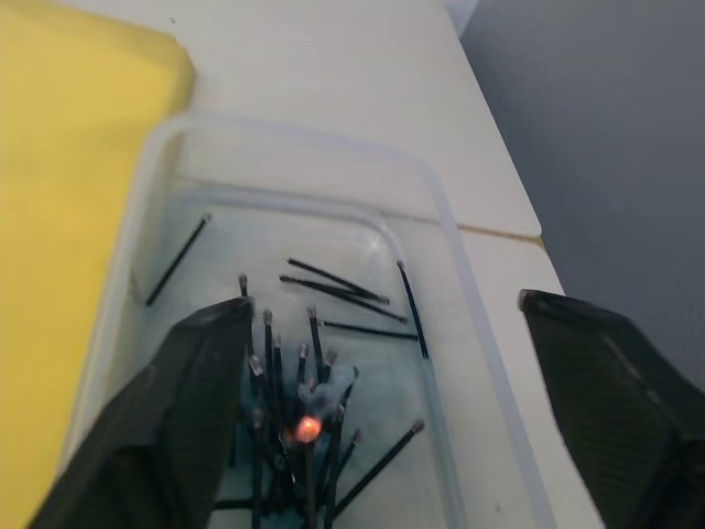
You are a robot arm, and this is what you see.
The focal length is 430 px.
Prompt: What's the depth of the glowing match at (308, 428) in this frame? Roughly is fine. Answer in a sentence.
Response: From the lens, the glowing match at (308, 428) is about 7 inches away.

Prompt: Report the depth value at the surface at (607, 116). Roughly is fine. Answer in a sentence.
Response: The estimated depth of the surface at (607, 116) from the camera is 15 inches.

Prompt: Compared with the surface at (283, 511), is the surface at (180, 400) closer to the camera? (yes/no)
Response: yes

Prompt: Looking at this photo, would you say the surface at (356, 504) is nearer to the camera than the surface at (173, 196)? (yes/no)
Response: yes

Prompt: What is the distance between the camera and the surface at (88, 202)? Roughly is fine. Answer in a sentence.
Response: The camera sees the surface at (88, 202) at a depth of 8 inches.

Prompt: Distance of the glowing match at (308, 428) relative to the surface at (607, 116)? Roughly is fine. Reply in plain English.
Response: Straight-line distance, the surface at (607, 116) to the glowing match at (308, 428): 15 inches.

